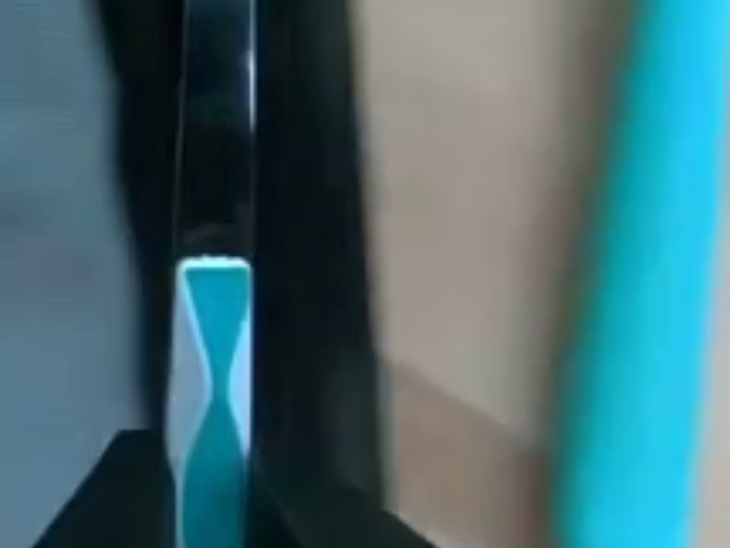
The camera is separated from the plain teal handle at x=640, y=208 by 0.16 meters.
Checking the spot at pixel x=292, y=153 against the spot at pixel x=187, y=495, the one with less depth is the spot at pixel x=187, y=495.
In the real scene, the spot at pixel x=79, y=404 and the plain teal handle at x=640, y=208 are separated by 0.08 meters, point to point.
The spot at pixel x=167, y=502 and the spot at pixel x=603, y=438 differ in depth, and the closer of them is the spot at pixel x=167, y=502.
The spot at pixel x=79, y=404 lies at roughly 0.15 meters from the camera.
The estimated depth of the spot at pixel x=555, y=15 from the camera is 0.16 meters.
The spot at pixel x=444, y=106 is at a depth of 0.16 meters.
